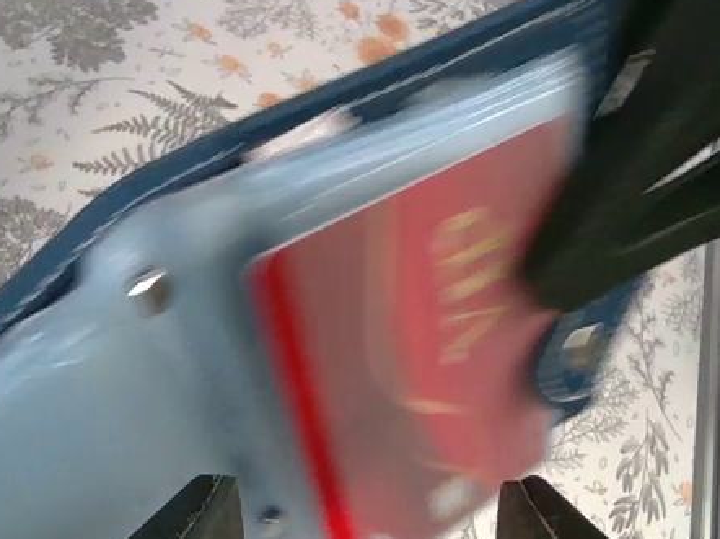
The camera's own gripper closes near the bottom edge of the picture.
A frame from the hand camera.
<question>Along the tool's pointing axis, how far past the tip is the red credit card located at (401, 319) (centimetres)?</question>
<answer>1.9 centimetres.</answer>
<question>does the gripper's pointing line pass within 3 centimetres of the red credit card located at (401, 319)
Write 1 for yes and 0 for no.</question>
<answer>1</answer>
